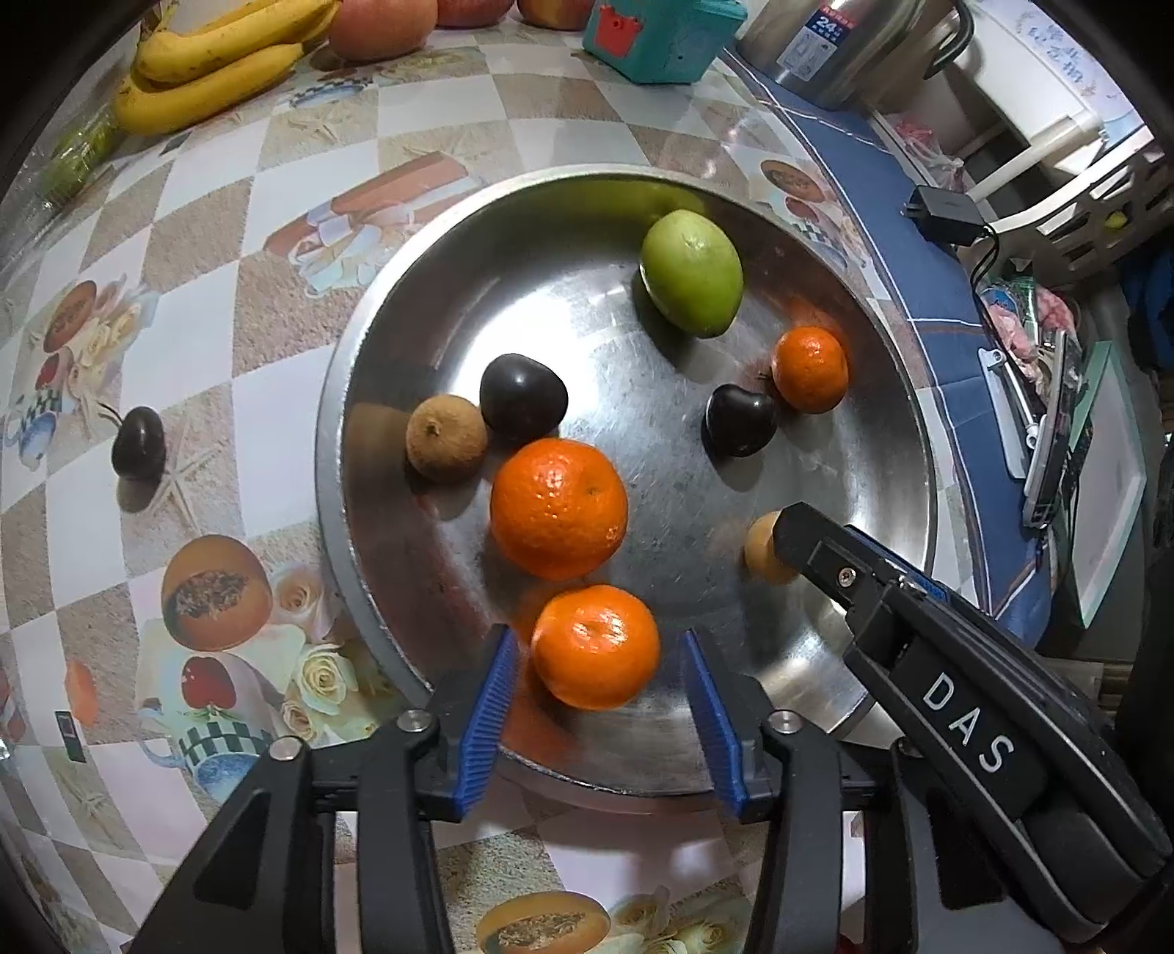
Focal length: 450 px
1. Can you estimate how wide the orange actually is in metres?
0.036 meters.
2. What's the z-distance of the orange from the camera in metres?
0.111 meters.
